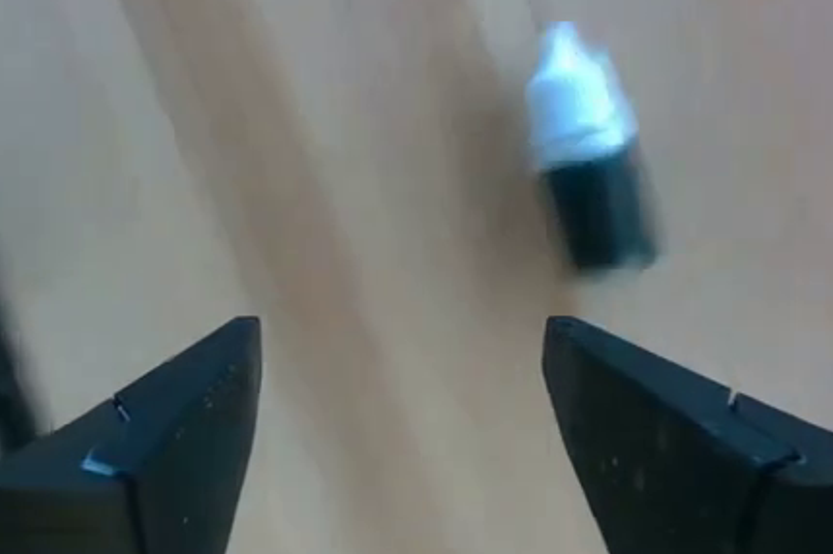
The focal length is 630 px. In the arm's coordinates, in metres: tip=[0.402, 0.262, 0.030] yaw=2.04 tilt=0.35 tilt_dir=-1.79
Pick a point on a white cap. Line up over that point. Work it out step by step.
White cap: at (582, 117)
Spot straight below the gripper: (447, 308)
Offset right in the picture ≈ 0.026 m
Offset up in the picture ≈ 0.041 m
Picture right, in the arm's axes = (cos(yaw), sin(yaw)) = (cos(2.04), sin(2.04)) = (-0.452, 0.892)
Picture up, in the arm's axes = (-sin(yaw), cos(yaw)) = (-0.892, -0.452)
Move = offset right × picture right + offset up × picture up = 0.026 × (-0.452, 0.892) + 0.041 × (-0.892, -0.452) = (-0.048, 0.005) m
New position = tip + move = (0.402, 0.262) + (-0.048, 0.005) = (0.354, 0.267) m
Distance to move = √((-0.048)² + 0.005²) = 0.048 m
Lined up before the move (within 0.02 m)? 0.048 ≥ 0.02, so no
